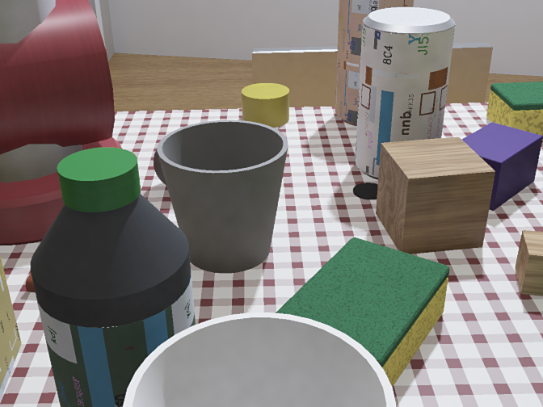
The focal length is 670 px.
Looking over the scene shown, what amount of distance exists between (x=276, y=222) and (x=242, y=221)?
8.1 cm

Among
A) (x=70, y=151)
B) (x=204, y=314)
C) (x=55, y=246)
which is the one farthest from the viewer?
(x=70, y=151)

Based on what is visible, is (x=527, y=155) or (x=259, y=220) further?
(x=527, y=155)

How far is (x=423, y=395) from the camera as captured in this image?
0.33 meters

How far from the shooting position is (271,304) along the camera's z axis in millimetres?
390

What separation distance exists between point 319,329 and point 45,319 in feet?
0.35

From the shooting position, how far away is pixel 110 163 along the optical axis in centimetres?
25.1

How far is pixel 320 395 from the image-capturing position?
0.856 feet

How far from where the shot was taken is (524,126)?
1.925 ft

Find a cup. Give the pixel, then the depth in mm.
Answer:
[225, 199], 382 mm

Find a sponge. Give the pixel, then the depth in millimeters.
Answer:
[376,300], 340 millimeters

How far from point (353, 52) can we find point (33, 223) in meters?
0.31

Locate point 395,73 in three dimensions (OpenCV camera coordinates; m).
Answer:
(0.088, -0.093, 0.480)

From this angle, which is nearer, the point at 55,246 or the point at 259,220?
the point at 55,246

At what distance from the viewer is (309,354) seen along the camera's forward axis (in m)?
0.26

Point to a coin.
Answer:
(366, 190)

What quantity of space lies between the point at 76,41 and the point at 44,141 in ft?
0.24

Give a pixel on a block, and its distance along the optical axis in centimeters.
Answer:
(433, 195), 41.6 centimeters

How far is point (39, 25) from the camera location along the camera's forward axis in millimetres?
424

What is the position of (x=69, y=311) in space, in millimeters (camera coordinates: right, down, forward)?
(-76, 40, 248)

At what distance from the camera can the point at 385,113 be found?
497 mm
